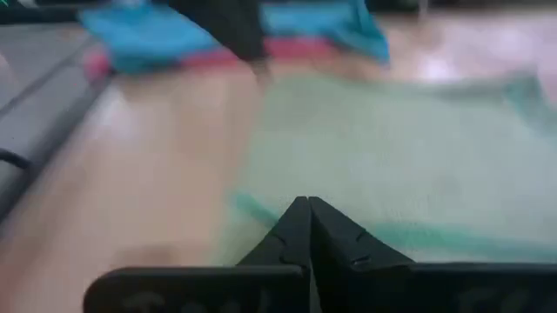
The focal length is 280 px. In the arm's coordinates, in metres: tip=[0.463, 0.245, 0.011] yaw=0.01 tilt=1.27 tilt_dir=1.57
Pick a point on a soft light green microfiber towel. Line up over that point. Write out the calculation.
Soft light green microfiber towel: pixel (428, 157)
Going straight down, the gripper lands at: (303, 250)
Error right in the picture ≈ 0.088 m
Error up in the picture ≈ 0.072 m
Picture right, in the arm's axes = (cos(yaw), sin(yaw)) = (cos(0.01), sin(0.01)) = (1.000, 0.010)
Picture up, in the arm's axes = (-sin(yaw), cos(yaw)) = (-0.010, 1.000)
Move = error right * picture right + error up * picture up = 0.088 * (1.000, 0.010) + 0.072 * (-0.010, 1.000) = (0.087, 0.073) m
Goal = tip + move = (0.463, 0.245) + (0.087, 0.073) = (0.550, 0.318) m
Distance to move = sqrt(0.087^2 + 0.073^2) = 0.114 m
Lined up to begin with (within 0.02 m)? 0.114 >= 0.02, so no
